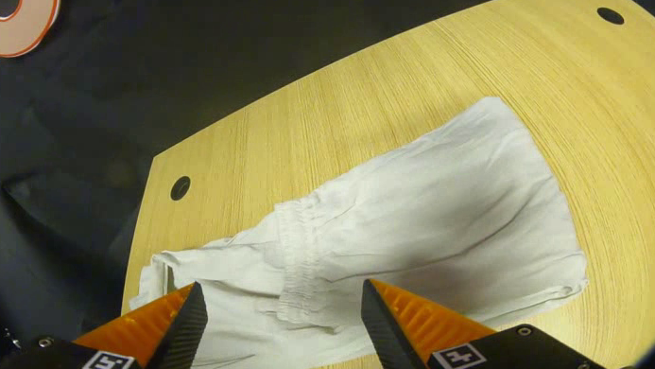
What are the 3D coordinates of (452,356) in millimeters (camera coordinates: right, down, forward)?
(42, 61, 75)

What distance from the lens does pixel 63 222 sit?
21.11 inches

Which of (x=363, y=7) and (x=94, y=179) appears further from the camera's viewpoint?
(x=94, y=179)

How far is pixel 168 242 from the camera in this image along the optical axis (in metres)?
0.502

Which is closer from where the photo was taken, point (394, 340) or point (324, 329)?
point (394, 340)

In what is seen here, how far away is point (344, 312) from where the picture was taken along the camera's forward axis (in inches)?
10.33

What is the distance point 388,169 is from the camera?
0.312 m

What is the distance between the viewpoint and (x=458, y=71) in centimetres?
36.3

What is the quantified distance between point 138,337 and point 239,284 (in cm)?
27.7

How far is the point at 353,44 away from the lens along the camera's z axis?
43.0 centimetres

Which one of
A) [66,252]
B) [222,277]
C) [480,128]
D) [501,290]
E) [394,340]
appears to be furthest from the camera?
[66,252]

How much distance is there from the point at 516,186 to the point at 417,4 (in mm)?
334

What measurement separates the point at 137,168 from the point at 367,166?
0.529m

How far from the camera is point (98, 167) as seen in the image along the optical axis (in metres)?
0.529

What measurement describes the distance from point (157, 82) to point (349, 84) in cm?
30.7

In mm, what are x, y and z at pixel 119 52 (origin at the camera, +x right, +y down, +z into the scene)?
(-289, -210, 314)

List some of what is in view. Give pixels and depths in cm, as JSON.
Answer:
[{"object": "gathered waistband", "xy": [298, 254], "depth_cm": 30.5}, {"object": "trousers", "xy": [425, 226], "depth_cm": 26.5}, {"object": "tabletop", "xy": [387, 84], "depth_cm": 41.5}]

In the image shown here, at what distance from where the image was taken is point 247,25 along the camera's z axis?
347 mm
